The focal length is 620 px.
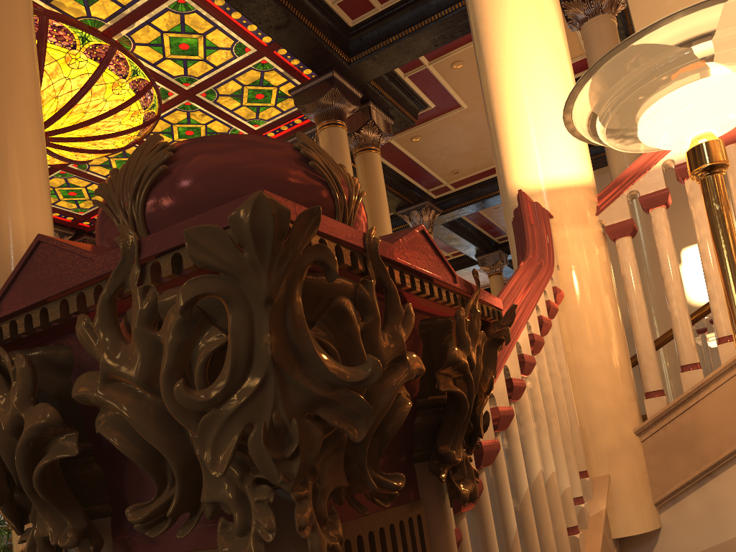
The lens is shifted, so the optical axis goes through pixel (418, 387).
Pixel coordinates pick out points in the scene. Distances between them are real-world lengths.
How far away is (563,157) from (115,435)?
2.08 m

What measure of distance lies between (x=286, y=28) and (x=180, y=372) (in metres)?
7.24

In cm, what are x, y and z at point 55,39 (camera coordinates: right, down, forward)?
(-367, -348, 625)

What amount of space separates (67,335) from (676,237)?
12.1 m

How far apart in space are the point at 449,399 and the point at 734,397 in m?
1.68

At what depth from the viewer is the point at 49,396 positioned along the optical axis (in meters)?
0.55

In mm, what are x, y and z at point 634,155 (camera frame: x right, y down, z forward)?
(2133, -2311, 6232)

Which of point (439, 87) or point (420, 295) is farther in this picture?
point (439, 87)

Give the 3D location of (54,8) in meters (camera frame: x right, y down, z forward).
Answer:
(-3.61, -3.71, 6.13)

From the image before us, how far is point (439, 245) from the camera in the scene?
49.4 feet

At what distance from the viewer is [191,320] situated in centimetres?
44

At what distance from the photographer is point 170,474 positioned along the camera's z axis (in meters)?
0.49

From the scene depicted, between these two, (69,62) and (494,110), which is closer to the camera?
(494,110)

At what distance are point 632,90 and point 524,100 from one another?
1014mm

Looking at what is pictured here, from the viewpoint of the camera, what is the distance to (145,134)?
8313mm

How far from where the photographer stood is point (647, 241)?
20.1 feet

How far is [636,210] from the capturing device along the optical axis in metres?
6.18

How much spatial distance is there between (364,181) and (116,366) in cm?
821

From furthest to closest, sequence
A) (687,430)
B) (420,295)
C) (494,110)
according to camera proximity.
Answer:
1. (494,110)
2. (687,430)
3. (420,295)

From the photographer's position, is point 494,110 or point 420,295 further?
point 494,110

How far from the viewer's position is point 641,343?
2.18 m

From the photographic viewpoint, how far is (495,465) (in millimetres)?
1330

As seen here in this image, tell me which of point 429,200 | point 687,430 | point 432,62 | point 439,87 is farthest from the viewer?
point 429,200
